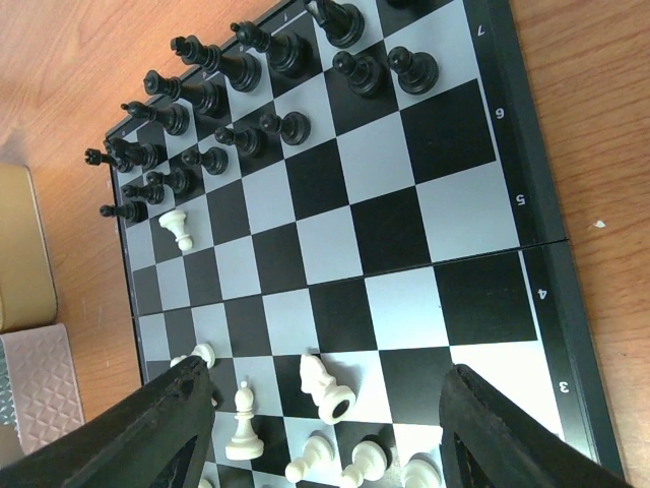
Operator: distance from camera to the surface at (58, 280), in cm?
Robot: 40 centimeters
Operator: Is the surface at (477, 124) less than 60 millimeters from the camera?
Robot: No
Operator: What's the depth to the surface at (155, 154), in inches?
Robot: 10 inches
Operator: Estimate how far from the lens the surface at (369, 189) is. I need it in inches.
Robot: 7 inches
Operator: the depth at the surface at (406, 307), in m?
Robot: 0.16 meters
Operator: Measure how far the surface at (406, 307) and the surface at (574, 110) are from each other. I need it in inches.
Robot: 4 inches
